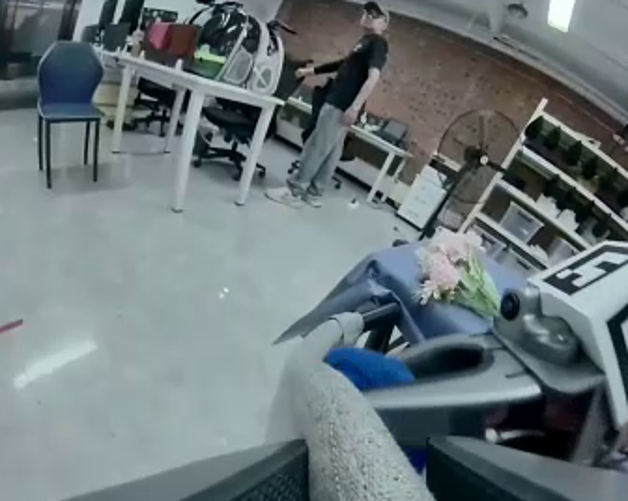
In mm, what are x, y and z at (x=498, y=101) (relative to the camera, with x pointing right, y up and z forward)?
(2169, 1962, 2946)

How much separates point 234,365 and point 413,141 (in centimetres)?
368.0

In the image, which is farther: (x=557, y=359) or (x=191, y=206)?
(x=191, y=206)

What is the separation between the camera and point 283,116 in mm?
4778

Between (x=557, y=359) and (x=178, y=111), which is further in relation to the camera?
(x=178, y=111)

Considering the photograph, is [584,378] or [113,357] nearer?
[584,378]

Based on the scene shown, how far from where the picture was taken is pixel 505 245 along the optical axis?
8.750 ft

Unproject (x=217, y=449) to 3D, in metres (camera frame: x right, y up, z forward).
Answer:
(-0.296, -0.545, 0.673)

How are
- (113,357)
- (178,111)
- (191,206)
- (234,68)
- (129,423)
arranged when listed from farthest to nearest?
(178,111) → (191,206) → (234,68) → (113,357) → (129,423)

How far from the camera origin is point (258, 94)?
1.612 meters

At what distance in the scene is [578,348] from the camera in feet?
0.315

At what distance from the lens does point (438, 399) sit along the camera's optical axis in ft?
0.374

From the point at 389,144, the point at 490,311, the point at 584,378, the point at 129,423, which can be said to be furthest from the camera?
the point at 389,144

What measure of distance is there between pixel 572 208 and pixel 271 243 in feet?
9.589

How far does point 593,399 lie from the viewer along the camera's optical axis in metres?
0.080

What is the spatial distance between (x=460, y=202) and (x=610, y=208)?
1.674 meters

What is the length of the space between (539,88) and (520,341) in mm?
4121

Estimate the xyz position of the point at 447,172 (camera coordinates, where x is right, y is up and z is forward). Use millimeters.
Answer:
(1535, 969, 3104)

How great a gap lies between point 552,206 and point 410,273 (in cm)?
297.5

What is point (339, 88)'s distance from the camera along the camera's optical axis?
223.1 cm

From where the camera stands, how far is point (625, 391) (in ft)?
0.236

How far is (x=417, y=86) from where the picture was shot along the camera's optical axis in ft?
11.491

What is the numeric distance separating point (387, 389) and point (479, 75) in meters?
4.219
